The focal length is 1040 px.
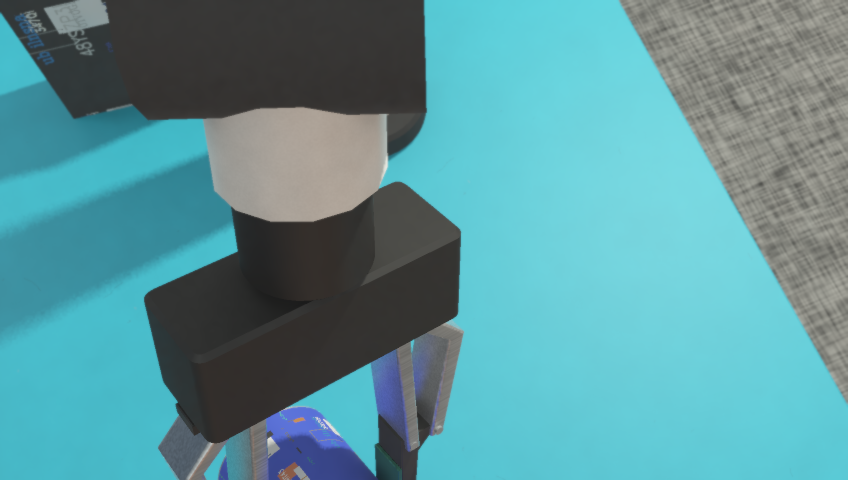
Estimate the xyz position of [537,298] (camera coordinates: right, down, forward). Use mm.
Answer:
(99, 51, 905)

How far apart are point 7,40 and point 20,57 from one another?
0.080 feet

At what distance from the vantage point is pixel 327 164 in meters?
0.334

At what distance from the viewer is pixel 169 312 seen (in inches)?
14.77

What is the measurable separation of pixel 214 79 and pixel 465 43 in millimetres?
720

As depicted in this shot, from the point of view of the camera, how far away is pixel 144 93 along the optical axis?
0.999ft

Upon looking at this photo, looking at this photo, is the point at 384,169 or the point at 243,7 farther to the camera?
the point at 384,169

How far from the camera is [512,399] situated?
872mm

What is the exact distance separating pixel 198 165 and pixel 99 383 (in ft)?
0.705

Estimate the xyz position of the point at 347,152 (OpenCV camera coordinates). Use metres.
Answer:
(-0.025, -0.028, 0.335)

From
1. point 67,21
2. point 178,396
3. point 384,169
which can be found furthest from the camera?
point 67,21

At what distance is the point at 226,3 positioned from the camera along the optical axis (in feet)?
0.936

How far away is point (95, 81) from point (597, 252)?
0.471 metres

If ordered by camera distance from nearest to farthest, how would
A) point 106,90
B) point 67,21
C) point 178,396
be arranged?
point 178,396 → point 67,21 → point 106,90

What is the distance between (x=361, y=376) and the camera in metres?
0.881

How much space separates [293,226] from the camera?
1.158ft

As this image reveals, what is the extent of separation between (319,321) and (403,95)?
11.2 cm

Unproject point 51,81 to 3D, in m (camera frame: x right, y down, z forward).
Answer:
(-0.326, -0.139, 0.909)

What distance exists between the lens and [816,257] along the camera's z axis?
157.4cm

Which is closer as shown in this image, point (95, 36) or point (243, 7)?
point (243, 7)

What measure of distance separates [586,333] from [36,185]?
1.684ft

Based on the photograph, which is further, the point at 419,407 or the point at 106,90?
the point at 106,90

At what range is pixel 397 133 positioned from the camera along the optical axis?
0.927m
